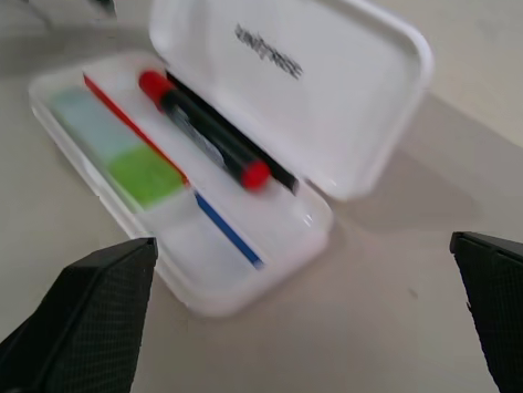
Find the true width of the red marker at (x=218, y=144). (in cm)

Approximately 1.7 cm.

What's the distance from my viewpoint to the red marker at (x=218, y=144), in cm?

That's 26.1 cm.

